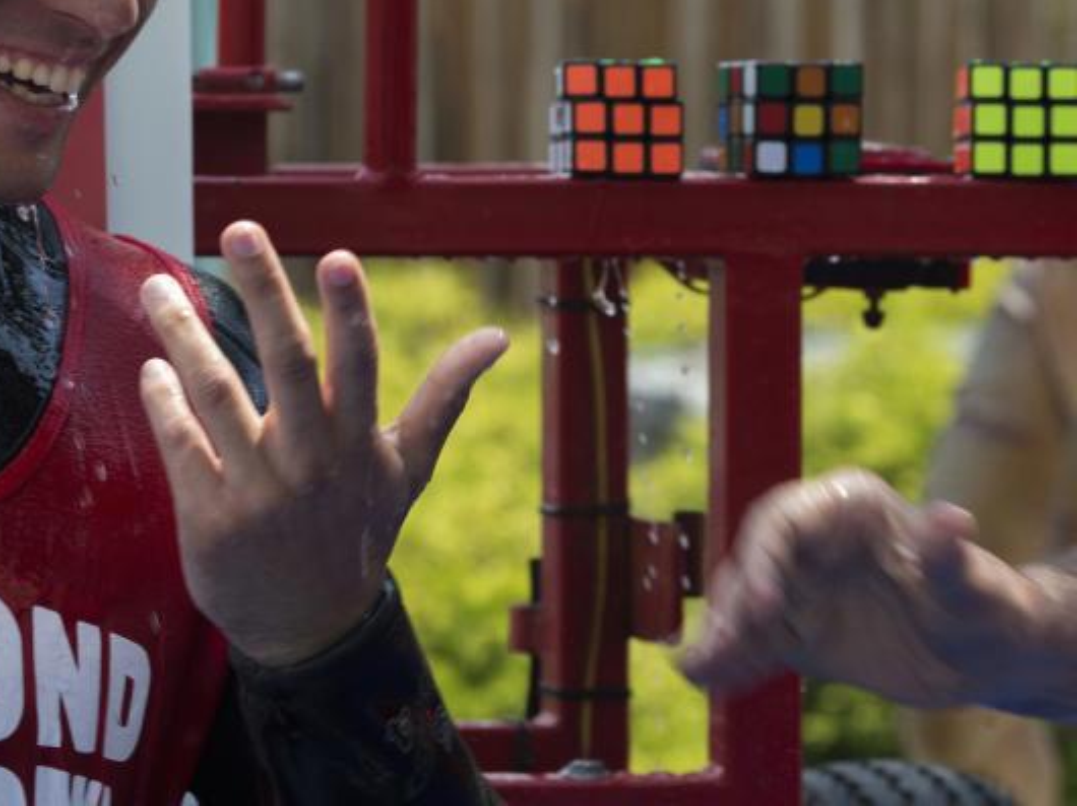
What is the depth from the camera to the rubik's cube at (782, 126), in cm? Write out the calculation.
Opposite edges: (718, 118), (862, 118)
Actual span parallel to the image plane ≈ 12.6 cm
Span in the image = 862 - 718 = 144 px
Focal length ≈ 5910 px
Distance = focal length × actual span / span in the image = 5910 × 12.6 / 144 = 517.1 cm
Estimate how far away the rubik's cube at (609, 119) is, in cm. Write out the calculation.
Opposite edges: (549, 119), (684, 119)
Actual span parallel to the image plane ≈ 11.8 cm
Span in the image = 684 - 549 = 135 px
Distance = focal length × actual span / span in the image = 5910 × 11.8 / 135 = 516.6 cm
